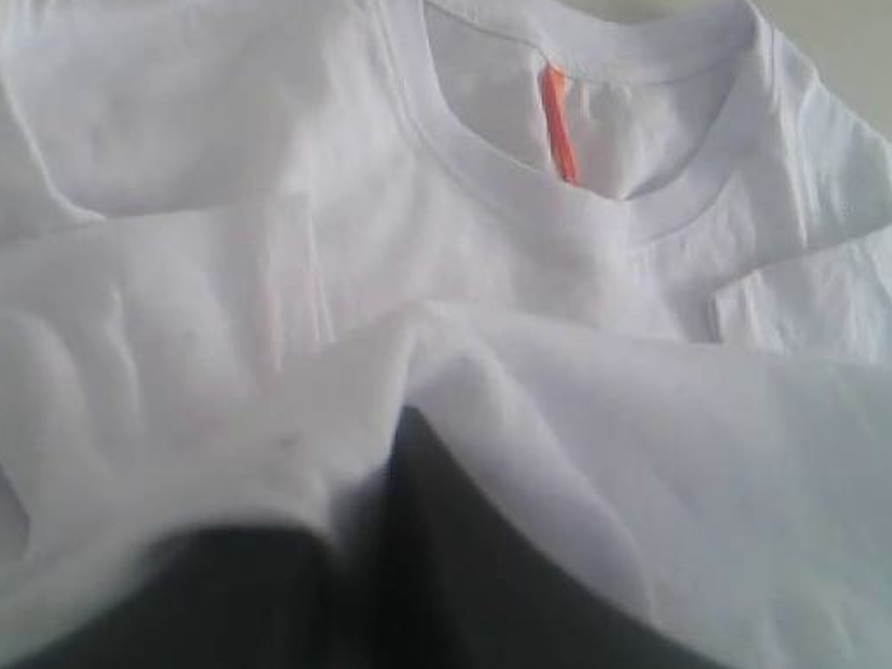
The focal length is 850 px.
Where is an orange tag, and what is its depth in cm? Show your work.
Position in the image: (556, 121)
Opposite edges: (551, 64), (565, 180)
Size in pixels = sqrt((565 - 551)**2 + (180 - 64)**2) = 117 px
True size ~ 4.3 cm
Distance from the camera = focal length * true size / size in pixels = 850 * 4.3 / 117 = 31.2 cm
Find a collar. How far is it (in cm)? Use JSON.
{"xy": [645, 209], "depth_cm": 31.6}
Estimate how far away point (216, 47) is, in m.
0.243
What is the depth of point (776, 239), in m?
0.350
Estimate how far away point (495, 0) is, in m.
0.303
